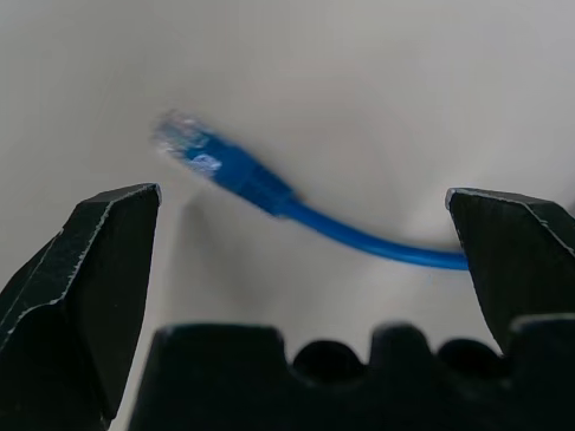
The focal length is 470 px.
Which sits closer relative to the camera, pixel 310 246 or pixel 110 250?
pixel 110 250

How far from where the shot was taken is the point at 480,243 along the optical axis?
3.54 inches

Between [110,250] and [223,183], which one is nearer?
[110,250]

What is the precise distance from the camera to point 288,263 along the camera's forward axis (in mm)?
119

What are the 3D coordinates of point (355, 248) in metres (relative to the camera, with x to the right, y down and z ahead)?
(0.017, 0.008, 0.121)

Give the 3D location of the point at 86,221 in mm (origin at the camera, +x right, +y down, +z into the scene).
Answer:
(-30, 1, 69)

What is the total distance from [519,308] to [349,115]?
0.072 metres

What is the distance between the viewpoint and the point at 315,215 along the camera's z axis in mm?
121

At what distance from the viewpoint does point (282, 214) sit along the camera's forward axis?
121 mm

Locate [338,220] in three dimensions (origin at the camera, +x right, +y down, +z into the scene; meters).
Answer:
(0.013, 0.001, 0.122)

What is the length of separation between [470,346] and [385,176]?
0.076 metres

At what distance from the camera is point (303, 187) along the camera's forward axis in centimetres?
12.3

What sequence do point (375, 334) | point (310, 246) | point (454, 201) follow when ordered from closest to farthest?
point (375, 334) → point (454, 201) → point (310, 246)

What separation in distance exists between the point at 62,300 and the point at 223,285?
5.9cm

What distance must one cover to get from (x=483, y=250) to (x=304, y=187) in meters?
0.049

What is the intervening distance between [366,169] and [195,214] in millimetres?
47

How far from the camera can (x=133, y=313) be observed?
3.09 inches

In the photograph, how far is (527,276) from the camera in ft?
0.245

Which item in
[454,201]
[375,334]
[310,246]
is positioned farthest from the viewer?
[310,246]

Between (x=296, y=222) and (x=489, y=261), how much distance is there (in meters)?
0.050

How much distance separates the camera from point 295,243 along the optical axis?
12.1cm

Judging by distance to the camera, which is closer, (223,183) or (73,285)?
(73,285)

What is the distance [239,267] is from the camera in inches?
4.59
